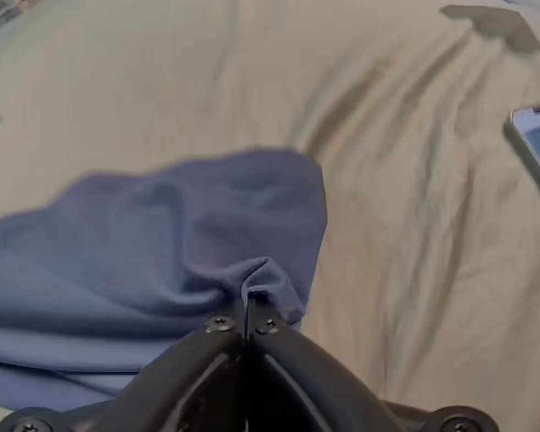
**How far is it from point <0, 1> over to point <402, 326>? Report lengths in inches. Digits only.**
334.0

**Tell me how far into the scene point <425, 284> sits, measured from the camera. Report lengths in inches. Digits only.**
5.7

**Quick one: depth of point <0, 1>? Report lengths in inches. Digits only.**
154.3

